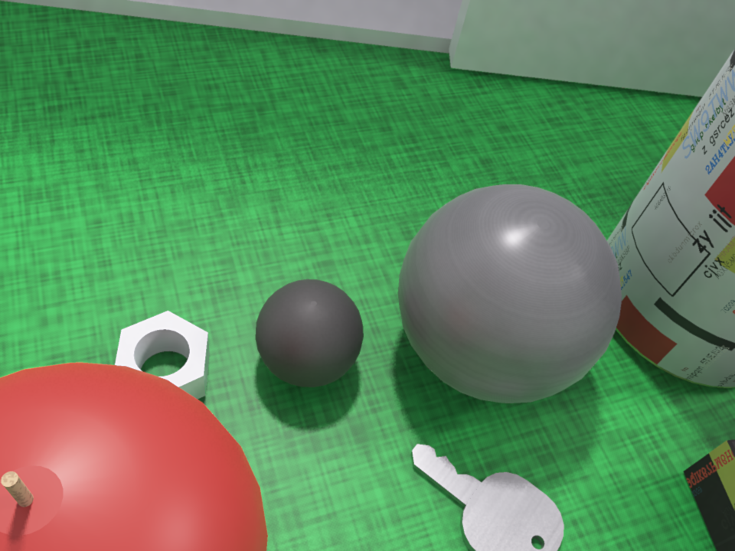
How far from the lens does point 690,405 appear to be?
0.790 ft

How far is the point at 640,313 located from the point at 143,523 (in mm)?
176

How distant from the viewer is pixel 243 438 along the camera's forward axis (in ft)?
0.696

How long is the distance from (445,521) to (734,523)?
84 millimetres

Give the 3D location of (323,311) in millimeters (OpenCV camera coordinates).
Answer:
(-13, 11, 203)

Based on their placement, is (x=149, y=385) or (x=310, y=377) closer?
(x=149, y=385)

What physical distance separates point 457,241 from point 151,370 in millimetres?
105

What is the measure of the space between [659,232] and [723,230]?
0.95 inches

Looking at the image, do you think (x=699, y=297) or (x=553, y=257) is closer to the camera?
(x=553, y=257)

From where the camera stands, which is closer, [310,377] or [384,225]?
[310,377]

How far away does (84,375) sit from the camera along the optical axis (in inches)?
5.69

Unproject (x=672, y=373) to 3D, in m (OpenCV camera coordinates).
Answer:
(0.105, 0.034, 0.241)

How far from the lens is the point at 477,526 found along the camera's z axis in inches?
8.00

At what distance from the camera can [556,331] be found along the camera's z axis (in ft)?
0.606

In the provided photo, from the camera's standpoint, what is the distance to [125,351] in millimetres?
209

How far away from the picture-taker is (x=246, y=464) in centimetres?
15.7

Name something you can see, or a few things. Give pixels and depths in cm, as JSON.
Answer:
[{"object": "nut", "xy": [168, 339], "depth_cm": 22.0}]

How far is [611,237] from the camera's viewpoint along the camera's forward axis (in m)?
0.258
